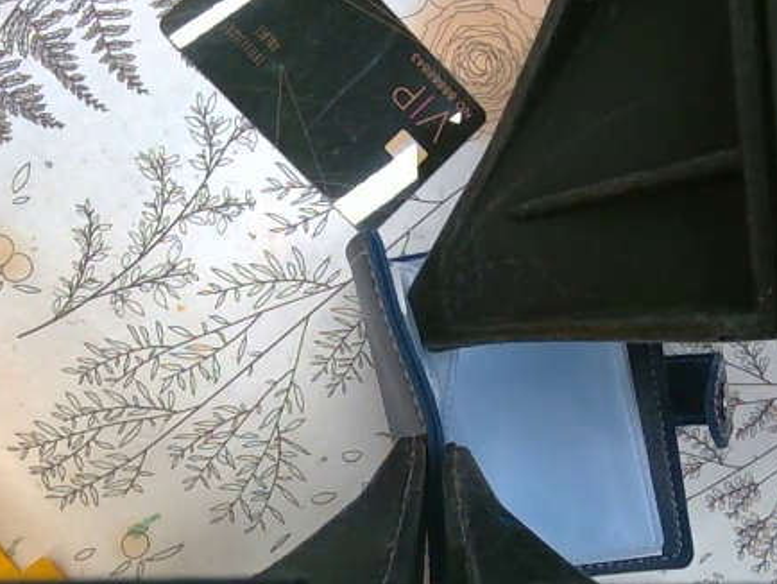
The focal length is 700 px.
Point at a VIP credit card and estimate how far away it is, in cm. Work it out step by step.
Position in the image: (287, 29)
Edge pixels: (261, 130), (389, 10)
Size in pixels = √((389 − 261)² + (130 − 10)²) = 175 px
Physical size ≈ 5.3 cm
Distance = focal length × physical size ÷ size in pixels = 700 × 5.3 ÷ 175 = 21.2 cm
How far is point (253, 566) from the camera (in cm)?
21.4
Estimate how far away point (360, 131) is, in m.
0.210
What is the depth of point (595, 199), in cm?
11.4
